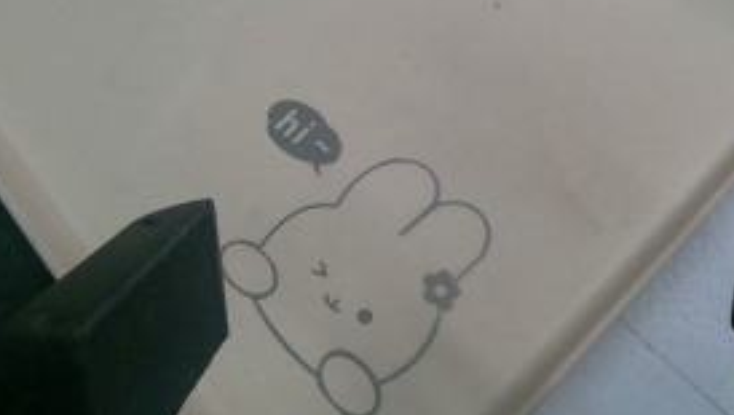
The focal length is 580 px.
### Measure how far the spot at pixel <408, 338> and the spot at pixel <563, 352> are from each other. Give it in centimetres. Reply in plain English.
Straight-line distance, the spot at pixel <408, 338> to the spot at pixel <563, 352>: 4.4 centimetres.

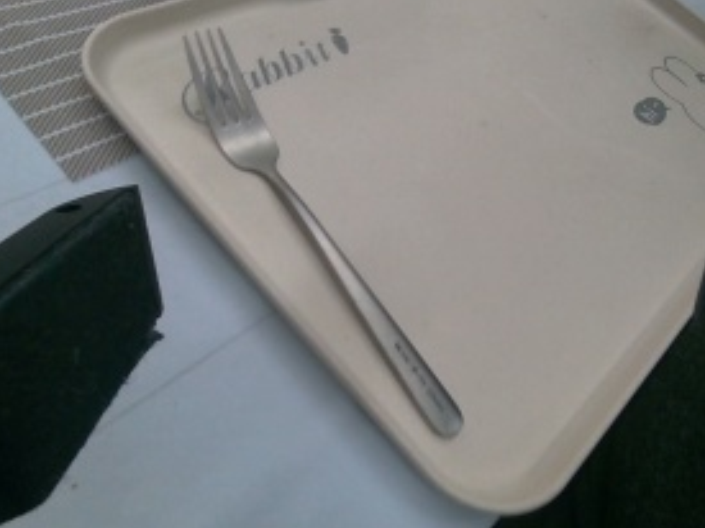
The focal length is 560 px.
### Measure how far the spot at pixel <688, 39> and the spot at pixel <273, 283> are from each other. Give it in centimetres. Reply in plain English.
Straight-line distance, the spot at pixel <688, 39> to the spot at pixel <273, 283>: 36.1 centimetres.

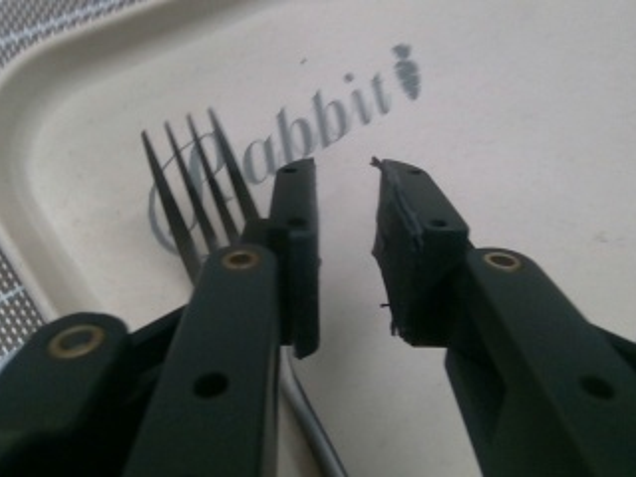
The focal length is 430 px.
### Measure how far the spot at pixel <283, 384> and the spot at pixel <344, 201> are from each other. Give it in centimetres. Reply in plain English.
Straight-line distance, the spot at pixel <283, 384> to the spot at pixel <344, 201>: 5.5 centimetres.

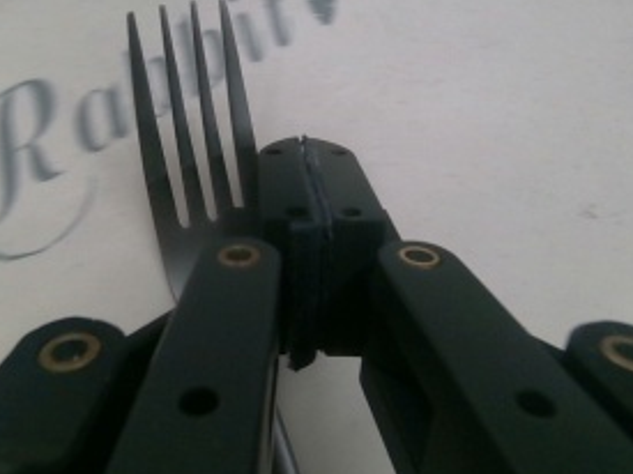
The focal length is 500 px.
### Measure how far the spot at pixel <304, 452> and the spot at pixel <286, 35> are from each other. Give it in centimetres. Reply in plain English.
Straight-line distance, the spot at pixel <304, 452> to the spot at pixel <286, 35>: 9.2 centimetres.

